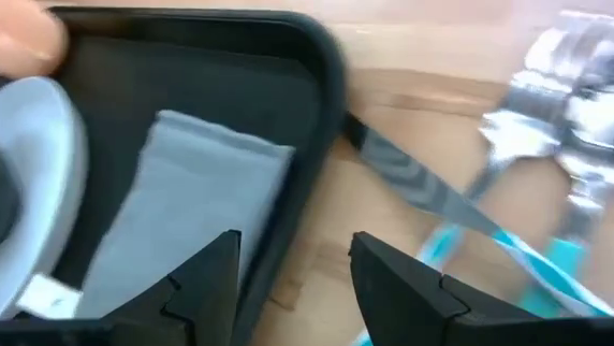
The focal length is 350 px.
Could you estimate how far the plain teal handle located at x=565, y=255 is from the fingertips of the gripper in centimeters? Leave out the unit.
10.8
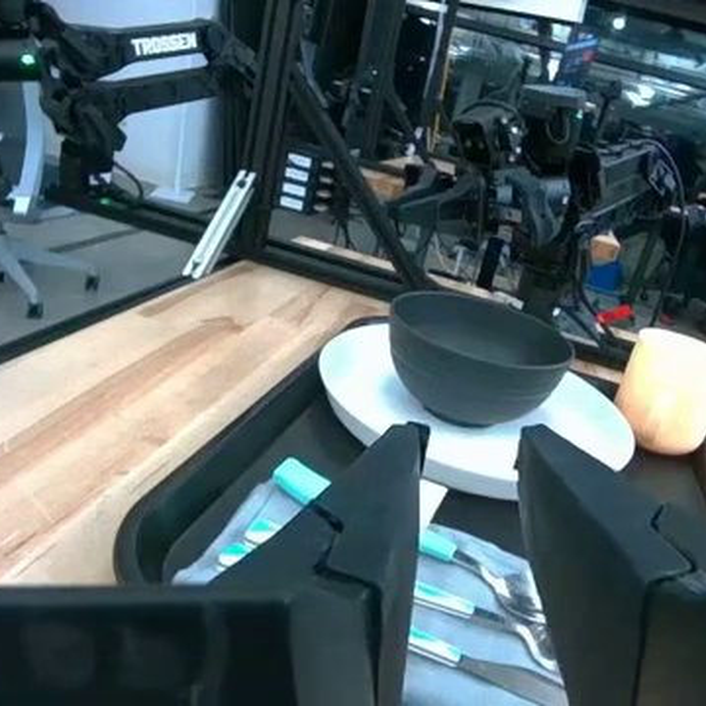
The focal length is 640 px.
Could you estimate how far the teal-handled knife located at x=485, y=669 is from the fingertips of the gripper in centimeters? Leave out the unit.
22.4
